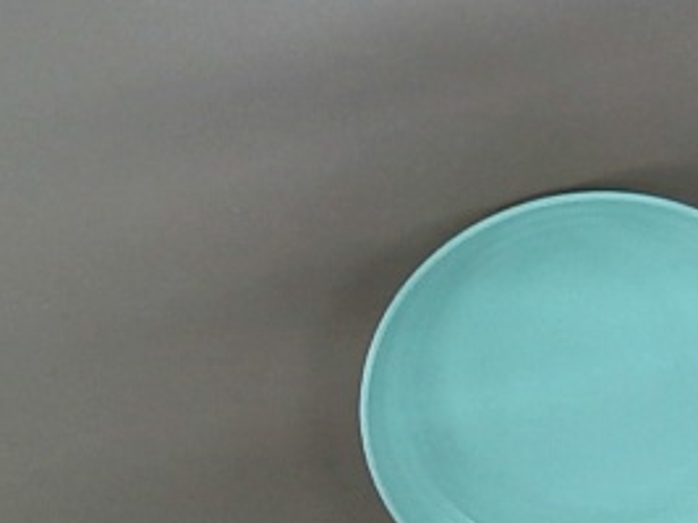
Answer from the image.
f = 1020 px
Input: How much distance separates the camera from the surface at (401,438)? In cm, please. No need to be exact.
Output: 44 centimeters.
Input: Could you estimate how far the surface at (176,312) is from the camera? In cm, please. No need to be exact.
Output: 45 centimeters.
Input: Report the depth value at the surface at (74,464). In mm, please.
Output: 485 millimeters.
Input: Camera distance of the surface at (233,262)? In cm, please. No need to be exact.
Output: 44 centimeters.
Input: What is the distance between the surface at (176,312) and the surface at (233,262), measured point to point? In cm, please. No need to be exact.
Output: 4 centimeters.
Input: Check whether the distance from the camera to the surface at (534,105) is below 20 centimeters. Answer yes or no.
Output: No.
